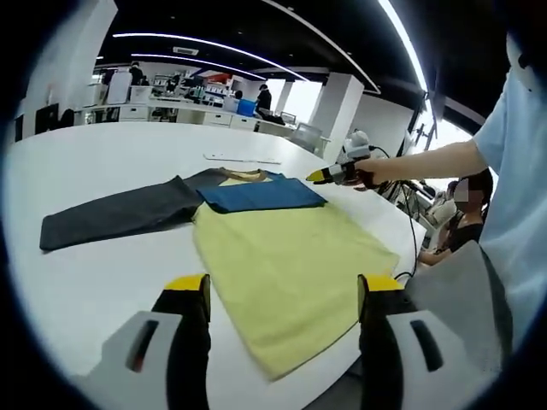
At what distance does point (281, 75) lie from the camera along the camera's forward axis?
533.9 centimetres

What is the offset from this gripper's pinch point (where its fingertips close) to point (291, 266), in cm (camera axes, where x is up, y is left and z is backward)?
(-4.3, -1.5, -11.7)

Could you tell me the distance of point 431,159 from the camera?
0.308m

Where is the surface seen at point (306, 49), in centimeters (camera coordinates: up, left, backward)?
(346.0, -55.5, -300.7)

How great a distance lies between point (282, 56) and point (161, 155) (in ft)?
16.981

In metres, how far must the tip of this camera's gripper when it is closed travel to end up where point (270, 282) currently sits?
0.098

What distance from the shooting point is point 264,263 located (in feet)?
0.758

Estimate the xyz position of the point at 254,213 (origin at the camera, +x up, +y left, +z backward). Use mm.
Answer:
(-23, 51, -329)

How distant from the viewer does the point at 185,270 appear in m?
0.179

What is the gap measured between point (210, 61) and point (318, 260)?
700.7cm

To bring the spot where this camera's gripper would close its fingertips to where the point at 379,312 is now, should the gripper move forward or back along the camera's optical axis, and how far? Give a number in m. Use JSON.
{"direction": "back", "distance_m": 0.061}

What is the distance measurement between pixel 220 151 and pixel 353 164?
1.445ft

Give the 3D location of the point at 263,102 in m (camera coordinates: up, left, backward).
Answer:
(2.595, 0.488, -4.240)

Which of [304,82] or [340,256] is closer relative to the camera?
[340,256]

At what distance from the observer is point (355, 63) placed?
2.810 m

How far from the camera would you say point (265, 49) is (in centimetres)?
350.4

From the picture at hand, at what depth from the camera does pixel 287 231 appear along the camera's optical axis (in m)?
0.314

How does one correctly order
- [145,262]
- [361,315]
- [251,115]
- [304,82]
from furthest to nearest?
[304,82] > [251,115] > [145,262] > [361,315]

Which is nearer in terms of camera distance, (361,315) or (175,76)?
(361,315)

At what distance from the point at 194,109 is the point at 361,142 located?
2242 mm

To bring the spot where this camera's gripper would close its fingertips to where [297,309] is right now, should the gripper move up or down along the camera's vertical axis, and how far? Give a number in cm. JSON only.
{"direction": "down", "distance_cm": 7.7}

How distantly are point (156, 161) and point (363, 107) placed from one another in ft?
18.463

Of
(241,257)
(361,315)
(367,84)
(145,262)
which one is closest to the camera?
(361,315)

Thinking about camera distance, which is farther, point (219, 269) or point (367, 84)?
point (367, 84)

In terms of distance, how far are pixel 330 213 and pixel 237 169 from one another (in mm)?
281

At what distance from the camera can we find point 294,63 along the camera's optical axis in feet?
13.611

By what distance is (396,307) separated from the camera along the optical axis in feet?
0.207
